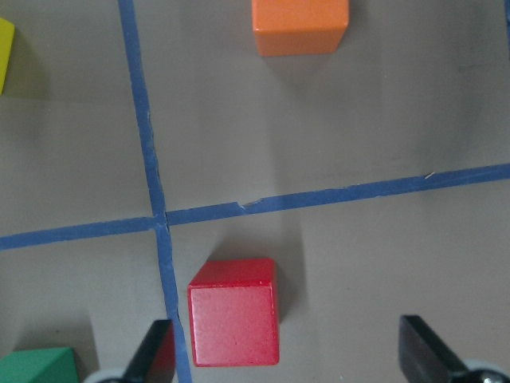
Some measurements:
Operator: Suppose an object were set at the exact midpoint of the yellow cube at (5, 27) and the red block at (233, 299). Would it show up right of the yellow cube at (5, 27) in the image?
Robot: Yes
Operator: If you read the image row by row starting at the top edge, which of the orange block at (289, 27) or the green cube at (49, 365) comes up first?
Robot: The orange block
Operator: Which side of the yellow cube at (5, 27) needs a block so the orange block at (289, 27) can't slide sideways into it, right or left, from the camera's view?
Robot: Right
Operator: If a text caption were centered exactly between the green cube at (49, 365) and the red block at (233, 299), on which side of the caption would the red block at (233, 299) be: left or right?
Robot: Right
